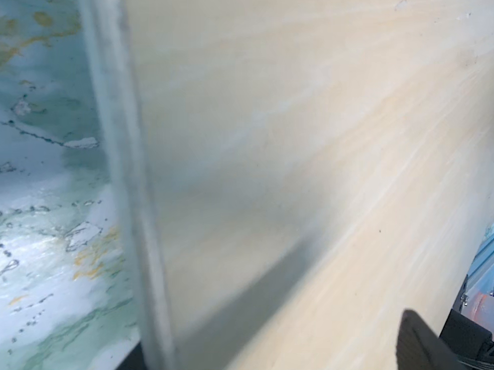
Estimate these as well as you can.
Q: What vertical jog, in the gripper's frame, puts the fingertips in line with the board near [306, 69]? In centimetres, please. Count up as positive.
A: 6.3
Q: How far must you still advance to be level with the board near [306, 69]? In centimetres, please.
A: 2.6
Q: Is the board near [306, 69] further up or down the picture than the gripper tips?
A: up
